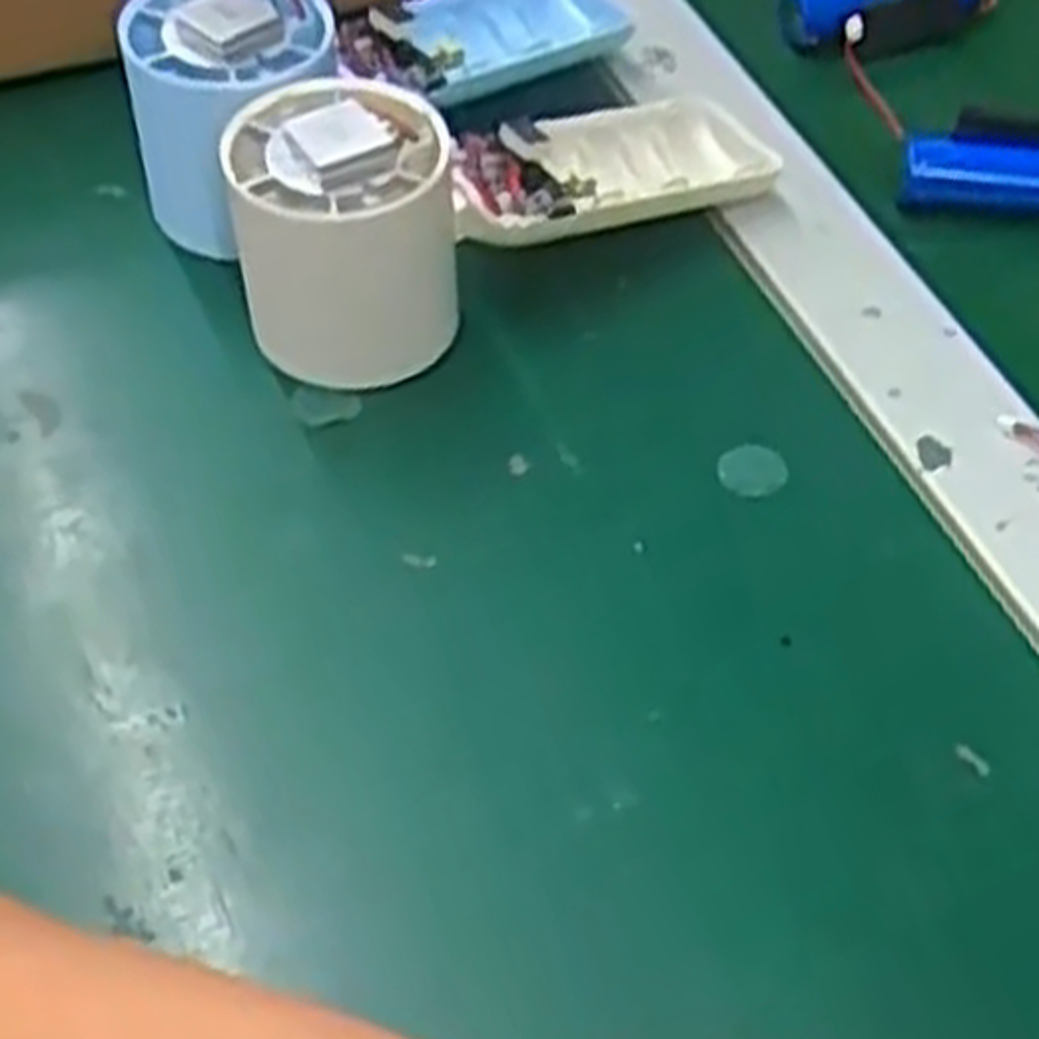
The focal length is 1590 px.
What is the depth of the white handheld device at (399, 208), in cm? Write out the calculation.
Endpoints: (236, 259), (778, 157)
True span ~ 14.5 cm
Apparent span = sqrt((778 - 236)**2 + (259 - 157)**2) = 552 px
Distance = focal length * true span / apparent span = 1590 * 14.5 / 552 = 41.8 cm
